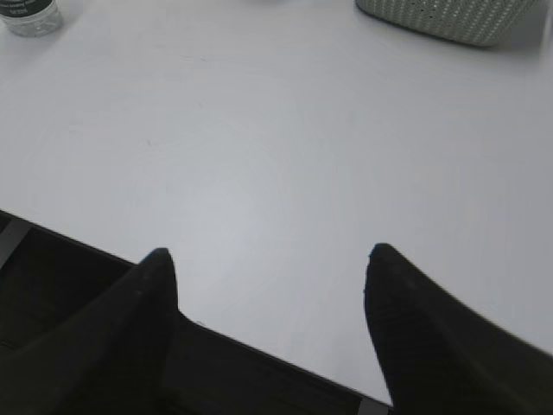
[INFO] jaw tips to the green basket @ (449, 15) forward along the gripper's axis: 347mm.
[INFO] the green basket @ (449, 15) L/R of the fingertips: Right.
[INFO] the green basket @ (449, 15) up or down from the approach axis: Up.
